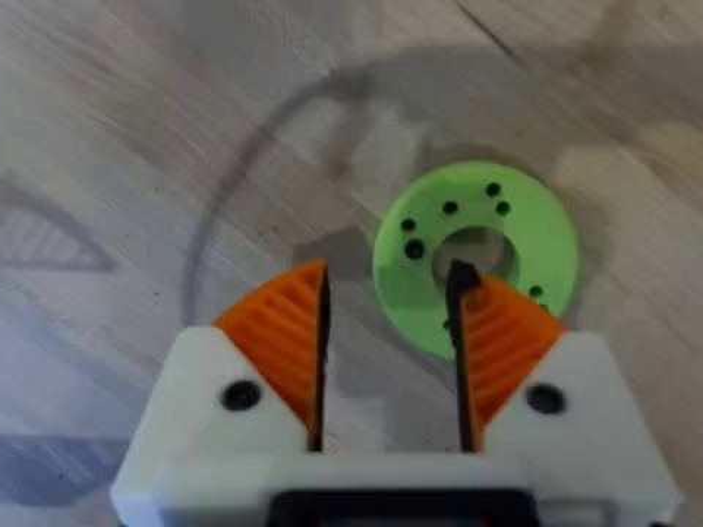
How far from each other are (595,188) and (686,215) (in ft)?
0.14

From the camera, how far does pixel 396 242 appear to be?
0.23 metres

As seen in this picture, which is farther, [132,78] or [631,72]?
[132,78]

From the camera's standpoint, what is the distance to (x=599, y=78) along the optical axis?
0.22 m

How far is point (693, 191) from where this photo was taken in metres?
0.23

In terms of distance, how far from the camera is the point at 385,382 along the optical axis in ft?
0.87

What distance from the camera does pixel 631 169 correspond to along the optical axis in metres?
0.23

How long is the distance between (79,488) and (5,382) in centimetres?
7.0

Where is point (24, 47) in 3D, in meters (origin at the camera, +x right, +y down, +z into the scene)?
(-0.140, -0.093, 0.237)

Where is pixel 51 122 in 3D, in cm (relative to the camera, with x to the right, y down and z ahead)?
(-13.3, -6.3, 24.5)

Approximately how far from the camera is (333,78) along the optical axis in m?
0.23

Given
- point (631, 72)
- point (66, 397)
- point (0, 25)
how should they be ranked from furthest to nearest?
point (66, 397) > point (0, 25) > point (631, 72)

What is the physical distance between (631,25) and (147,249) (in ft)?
0.76

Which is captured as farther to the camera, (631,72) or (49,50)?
(49,50)

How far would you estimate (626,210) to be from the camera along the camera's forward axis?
230mm

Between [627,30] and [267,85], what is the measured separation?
150 mm

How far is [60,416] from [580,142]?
0.29 m

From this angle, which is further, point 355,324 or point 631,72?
point 355,324

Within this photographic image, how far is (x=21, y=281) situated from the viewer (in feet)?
0.88

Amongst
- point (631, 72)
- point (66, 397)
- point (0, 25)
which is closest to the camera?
point (631, 72)

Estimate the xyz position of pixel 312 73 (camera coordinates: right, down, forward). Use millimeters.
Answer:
(-16, -81, 227)

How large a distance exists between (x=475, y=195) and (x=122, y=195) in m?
0.16

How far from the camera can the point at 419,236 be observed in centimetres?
22.3
